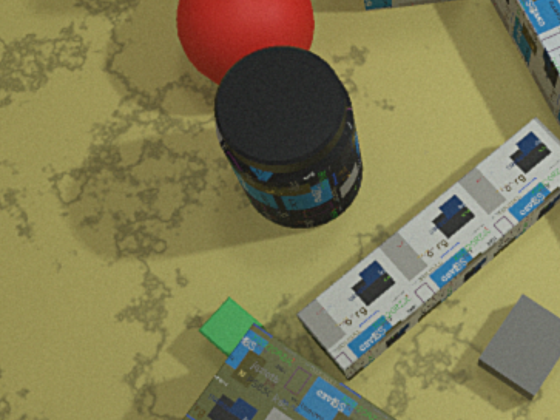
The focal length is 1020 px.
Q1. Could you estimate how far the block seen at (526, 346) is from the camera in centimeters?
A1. Its depth is about 57.2 centimetres.

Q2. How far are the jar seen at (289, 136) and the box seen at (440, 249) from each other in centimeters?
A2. Roughly 11.3 centimetres.

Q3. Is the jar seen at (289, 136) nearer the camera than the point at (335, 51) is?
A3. yes

